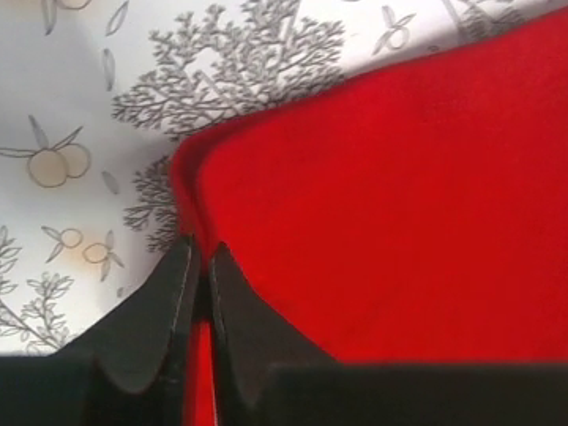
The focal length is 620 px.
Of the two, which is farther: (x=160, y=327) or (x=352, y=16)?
(x=352, y=16)

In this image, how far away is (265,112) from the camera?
0.515 ft

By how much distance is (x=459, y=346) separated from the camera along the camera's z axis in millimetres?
254

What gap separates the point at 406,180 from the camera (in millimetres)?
189

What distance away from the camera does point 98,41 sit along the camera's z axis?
0.13m

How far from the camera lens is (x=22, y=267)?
0.16 meters

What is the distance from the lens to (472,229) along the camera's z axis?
0.21 m

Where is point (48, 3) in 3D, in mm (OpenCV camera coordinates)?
(-49, -43, 121)

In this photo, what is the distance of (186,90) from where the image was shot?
0.476 ft

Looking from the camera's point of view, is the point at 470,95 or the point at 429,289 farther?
the point at 429,289

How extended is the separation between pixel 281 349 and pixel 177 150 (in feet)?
0.27

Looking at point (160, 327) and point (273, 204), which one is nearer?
point (160, 327)

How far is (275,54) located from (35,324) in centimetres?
10.0

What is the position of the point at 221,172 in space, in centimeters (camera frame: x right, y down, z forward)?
(-1.6, -1.0, 15.9)

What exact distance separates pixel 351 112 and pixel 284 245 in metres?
0.04

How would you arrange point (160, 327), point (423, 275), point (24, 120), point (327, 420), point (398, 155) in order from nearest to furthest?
1. point (327, 420)
2. point (160, 327)
3. point (24, 120)
4. point (398, 155)
5. point (423, 275)

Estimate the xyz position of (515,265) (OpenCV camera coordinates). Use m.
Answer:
(0.083, 0.019, 0.236)

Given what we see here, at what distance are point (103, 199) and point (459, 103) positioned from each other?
0.331 feet

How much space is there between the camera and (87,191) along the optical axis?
151mm

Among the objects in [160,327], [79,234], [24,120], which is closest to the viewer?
[160,327]

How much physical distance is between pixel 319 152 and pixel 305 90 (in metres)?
0.02

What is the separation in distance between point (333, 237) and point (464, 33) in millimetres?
68

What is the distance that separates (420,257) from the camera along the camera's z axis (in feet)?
0.70
